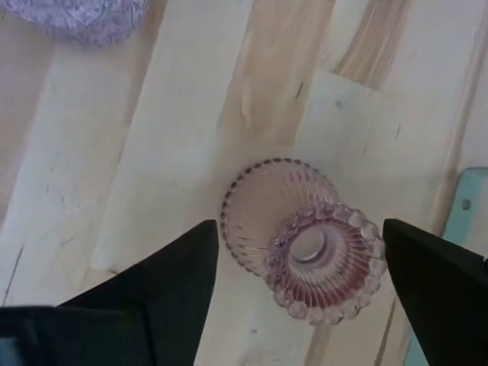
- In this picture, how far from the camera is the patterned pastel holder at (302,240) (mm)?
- It's about 110 millimetres away.
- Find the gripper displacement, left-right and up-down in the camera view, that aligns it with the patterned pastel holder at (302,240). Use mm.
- Go 2 millimetres to the left and 1 millimetre down.
